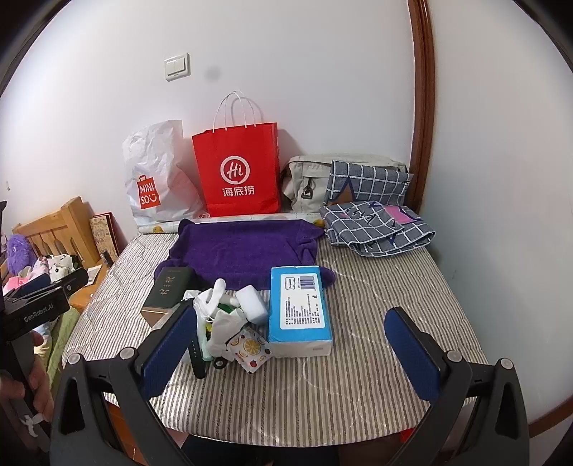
Question: What distance separates the spot at pixel <364, 269> from the camera in inches? A rough figure will do.
Answer: Roughly 19 inches from the viewpoint.

Question: What distance separates the spot at pixel <224, 237> from the camera in inches? A rough figure will do.
Answer: Roughly 23 inches from the viewpoint.

Question: What distance separates the spot at pixel <356, 78> from the camera in inches? A rough figure will do.
Answer: Roughly 21 inches from the viewpoint.

Question: What distance separates the spot at pixel <182, 269> from the camera in inches? A rough figure will do.
Answer: Roughly 16 inches from the viewpoint.

Question: What distance separates the spot at pixel <237, 254> from the camera in inches? A rough figure will do.
Answer: Roughly 20 inches from the viewpoint.

